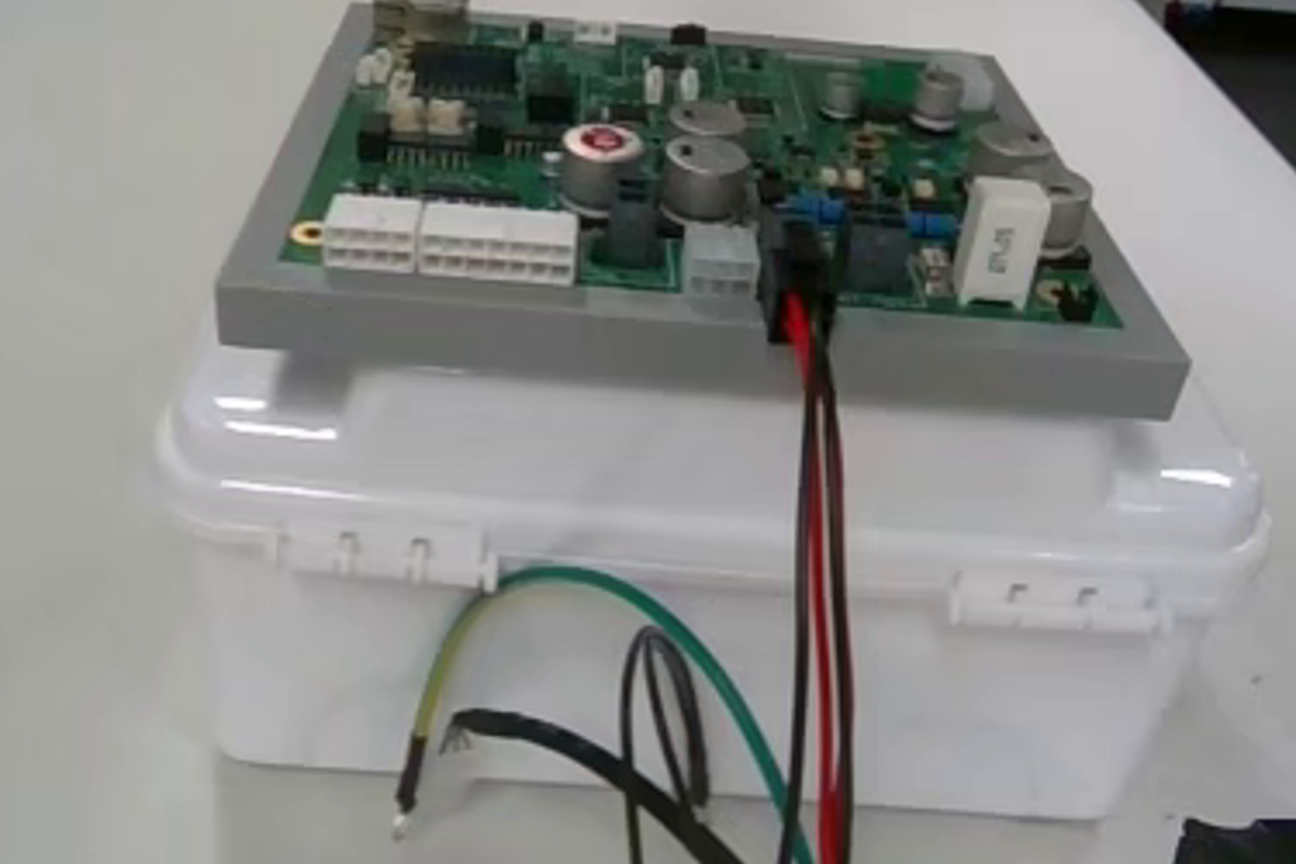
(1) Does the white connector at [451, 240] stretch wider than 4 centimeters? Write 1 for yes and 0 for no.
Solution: 0
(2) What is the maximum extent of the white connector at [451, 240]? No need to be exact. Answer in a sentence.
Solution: It measures roughly 3 centimeters.
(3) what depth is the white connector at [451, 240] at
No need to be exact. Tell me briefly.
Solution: Approximately 27 centimeters.
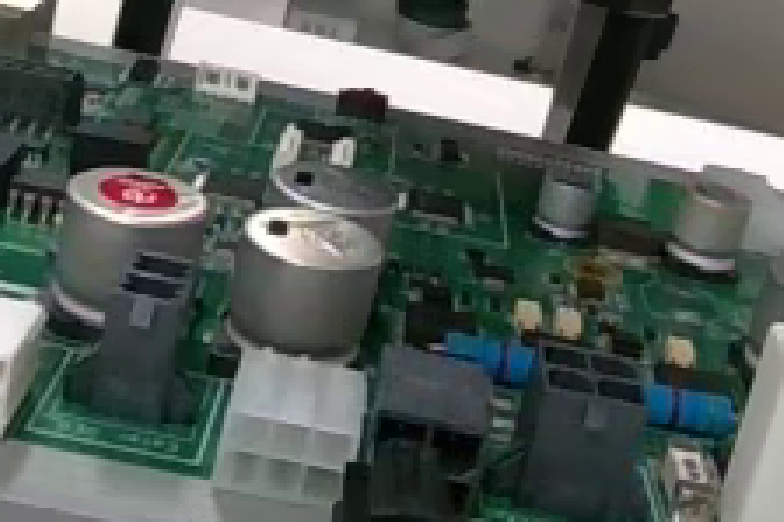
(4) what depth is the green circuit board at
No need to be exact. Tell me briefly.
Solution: Approximately 22 centimeters.
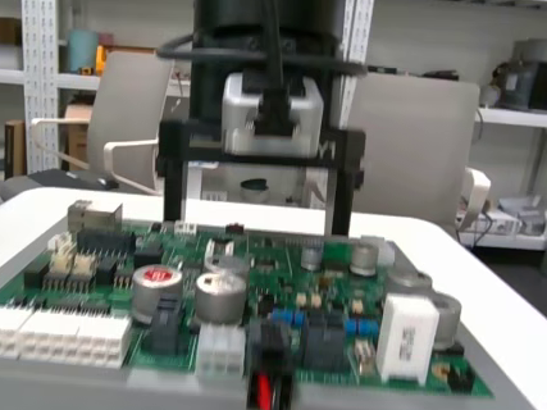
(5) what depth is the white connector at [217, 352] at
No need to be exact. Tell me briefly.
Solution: Approximately 15 centimeters.
